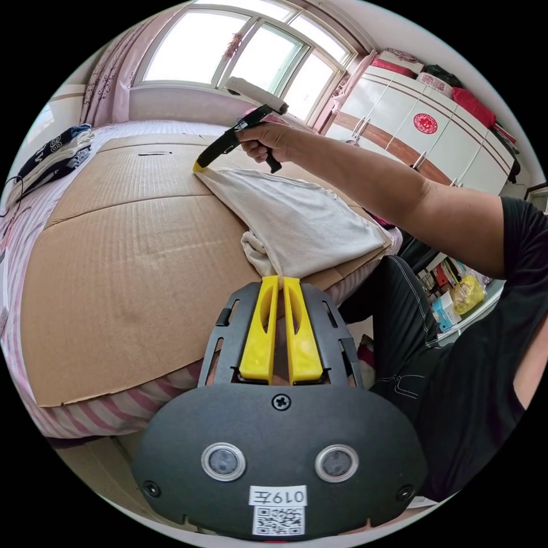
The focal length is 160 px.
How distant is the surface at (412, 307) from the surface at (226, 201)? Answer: Approximately 965 millimeters.
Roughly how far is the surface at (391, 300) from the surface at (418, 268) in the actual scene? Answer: Approximately 2625 millimeters.
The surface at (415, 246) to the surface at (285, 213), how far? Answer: Approximately 3186 millimeters.
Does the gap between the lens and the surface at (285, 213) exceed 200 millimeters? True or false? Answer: True.
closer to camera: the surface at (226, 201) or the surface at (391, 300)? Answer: The surface at (226, 201).
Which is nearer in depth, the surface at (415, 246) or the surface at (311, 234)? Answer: The surface at (311, 234).
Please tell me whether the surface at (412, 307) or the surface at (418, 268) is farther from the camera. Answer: The surface at (418, 268).
